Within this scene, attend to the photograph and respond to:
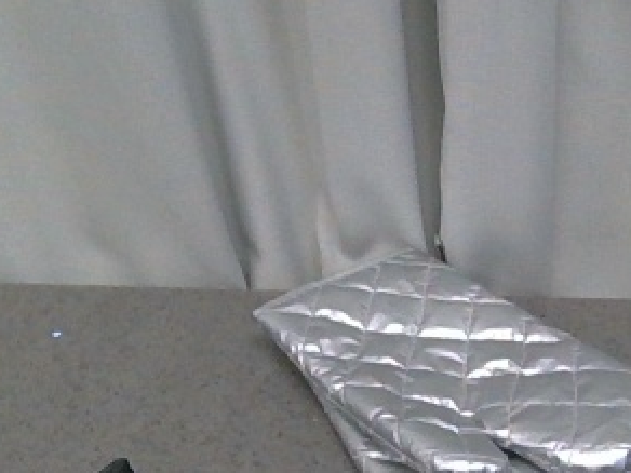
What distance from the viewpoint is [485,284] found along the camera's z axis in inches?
26.31

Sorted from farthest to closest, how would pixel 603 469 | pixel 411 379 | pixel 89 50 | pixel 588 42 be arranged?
1. pixel 89 50
2. pixel 588 42
3. pixel 411 379
4. pixel 603 469

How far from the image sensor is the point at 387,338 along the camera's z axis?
572 mm

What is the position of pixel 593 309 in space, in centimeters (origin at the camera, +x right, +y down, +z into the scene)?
(21.8, 5.7, 65.6)

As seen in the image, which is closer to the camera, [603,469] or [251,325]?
[603,469]

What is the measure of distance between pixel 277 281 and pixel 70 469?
24.1 cm

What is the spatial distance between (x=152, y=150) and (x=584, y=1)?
32.1 centimetres

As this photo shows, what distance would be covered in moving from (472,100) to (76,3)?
27.1 centimetres

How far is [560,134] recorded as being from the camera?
24.19 inches

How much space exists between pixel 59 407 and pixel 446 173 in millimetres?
307

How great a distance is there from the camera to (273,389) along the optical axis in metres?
0.581

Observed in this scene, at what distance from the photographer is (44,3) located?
24.09 inches

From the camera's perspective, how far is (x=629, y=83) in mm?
590

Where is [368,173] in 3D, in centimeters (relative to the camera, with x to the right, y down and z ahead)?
(3.9, -4.4, 63.3)

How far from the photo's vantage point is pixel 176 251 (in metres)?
0.692

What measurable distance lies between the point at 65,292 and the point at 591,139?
1.380 ft

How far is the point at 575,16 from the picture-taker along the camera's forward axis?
57.6 centimetres

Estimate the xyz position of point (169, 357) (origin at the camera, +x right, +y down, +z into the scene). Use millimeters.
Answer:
(-102, 86, 619)

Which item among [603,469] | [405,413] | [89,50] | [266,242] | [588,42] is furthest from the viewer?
[266,242]

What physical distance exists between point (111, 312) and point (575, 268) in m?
0.362

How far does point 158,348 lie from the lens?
0.631 meters

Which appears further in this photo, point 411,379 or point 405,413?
point 411,379
